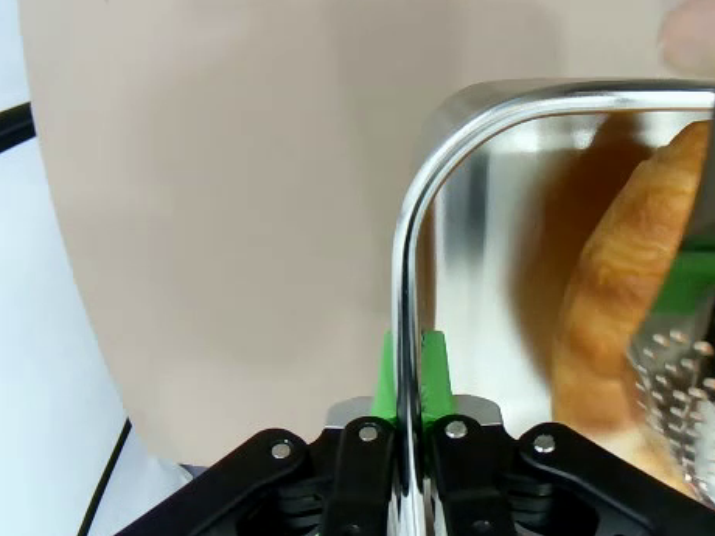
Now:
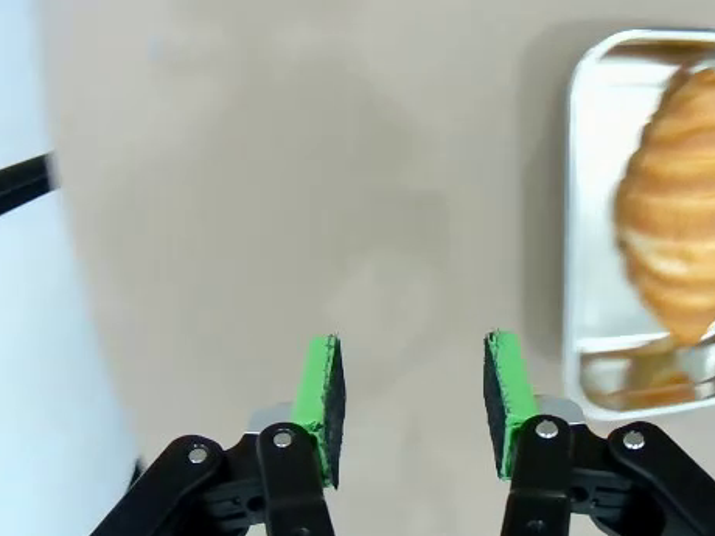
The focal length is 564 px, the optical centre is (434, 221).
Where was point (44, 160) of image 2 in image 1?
[28, 108]
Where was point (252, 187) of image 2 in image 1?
[181, 103]
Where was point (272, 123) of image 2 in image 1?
[194, 49]
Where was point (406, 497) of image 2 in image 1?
[329, 388]
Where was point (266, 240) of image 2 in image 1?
[194, 148]
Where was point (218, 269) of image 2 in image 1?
[157, 176]
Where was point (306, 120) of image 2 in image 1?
[221, 45]
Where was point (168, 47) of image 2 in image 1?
out of view
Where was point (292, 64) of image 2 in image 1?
out of view
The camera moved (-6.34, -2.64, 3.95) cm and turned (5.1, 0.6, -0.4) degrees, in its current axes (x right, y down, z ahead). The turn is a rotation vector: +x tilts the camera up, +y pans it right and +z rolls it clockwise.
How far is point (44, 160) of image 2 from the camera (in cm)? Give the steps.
Same point in image 1: (28, 108)
Lens distortion: too large to triangulate
Estimated depth ≈ 53.7 cm
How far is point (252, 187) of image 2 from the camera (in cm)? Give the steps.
Same point in image 1: (181, 103)
Lens distortion: too large to triangulate
Estimated depth ≈ 27.7 cm
